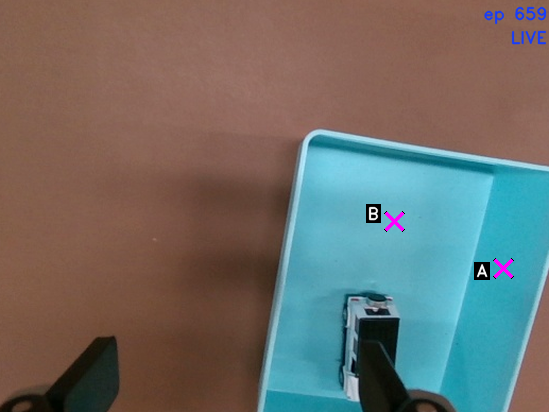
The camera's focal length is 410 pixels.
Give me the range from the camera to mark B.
18 in
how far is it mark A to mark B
5 in
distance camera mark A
17 in
